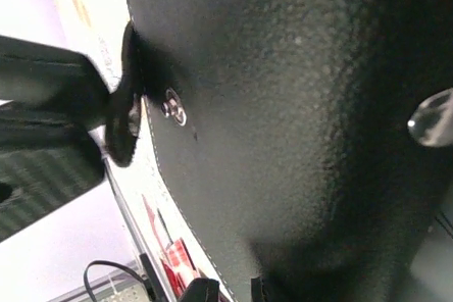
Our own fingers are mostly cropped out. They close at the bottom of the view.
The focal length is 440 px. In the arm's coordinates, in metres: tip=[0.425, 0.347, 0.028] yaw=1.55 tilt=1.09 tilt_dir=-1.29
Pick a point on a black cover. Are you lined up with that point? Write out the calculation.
Black cover: at (322, 8)
Spot straight below the gripper: (312, 263)
Error right in the image ≈ 0.012 m
Error up in the image ≈ 0.069 m
Image right, in the arm's axes = (cos(yaw), sin(yaw)) = (cos(1.55), sin(1.55)) = (0.021, 1.000)
Image up, in the arm's axes = (-sin(yaw), cos(yaw)) = (-1.000, 0.021)
Move = error right × image right + error up × image up = 0.012 × (0.021, 1.000) + 0.069 × (-1.000, 0.021) = (-0.069, 0.013) m
Goal = tip + move = (0.425, 0.347) + (-0.069, 0.013) = (0.356, 0.360) m
Length of the move = √((-0.069)² + 0.013²) = 0.070 m
Lined up (within 0.02 m)? 0.070 ≥ 0.02, so no
